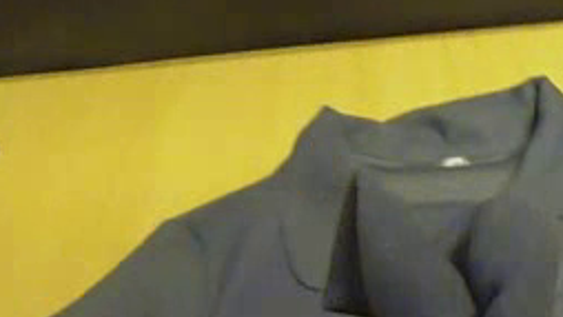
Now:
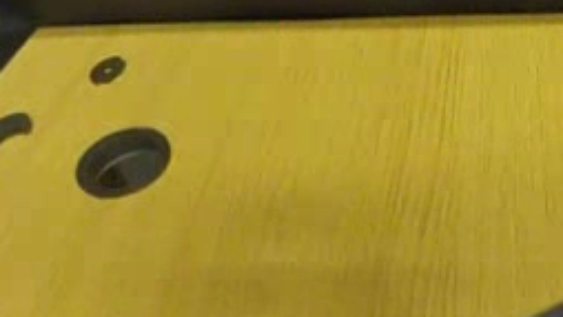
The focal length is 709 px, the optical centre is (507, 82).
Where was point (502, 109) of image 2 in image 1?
[190, 113]
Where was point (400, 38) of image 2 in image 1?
[141, 77]
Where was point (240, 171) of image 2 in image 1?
[44, 175]
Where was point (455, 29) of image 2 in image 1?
[176, 68]
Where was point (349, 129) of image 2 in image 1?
[99, 132]
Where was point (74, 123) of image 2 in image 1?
out of view
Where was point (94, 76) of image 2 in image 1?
out of view
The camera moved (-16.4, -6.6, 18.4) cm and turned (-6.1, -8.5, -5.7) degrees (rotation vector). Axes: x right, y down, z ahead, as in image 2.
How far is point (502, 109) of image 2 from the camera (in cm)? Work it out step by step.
In image 1: (190, 113)
Lens distortion: too large to triangulate
Estimated depth ~ 36.2 cm
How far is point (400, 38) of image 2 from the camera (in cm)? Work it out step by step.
In image 1: (141, 77)
Lens distortion: too large to triangulate
Estimated depth ~ 41.3 cm
